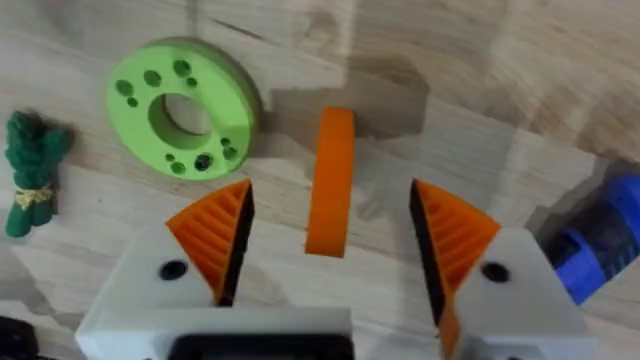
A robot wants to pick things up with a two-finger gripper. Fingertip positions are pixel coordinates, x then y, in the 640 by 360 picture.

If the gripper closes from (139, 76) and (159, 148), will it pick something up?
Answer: No

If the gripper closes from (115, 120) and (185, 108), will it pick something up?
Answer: Yes

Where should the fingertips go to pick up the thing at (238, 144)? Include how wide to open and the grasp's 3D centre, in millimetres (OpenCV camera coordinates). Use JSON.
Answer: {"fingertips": [[112, 45], [187, 106]], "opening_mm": 52, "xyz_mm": [-104, -58, 220]}

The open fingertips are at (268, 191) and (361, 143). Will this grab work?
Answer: No

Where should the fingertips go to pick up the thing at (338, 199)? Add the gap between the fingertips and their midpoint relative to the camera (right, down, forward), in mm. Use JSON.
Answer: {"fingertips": [[291, 183], [371, 191]], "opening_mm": 42, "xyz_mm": [4, 7, 191]}

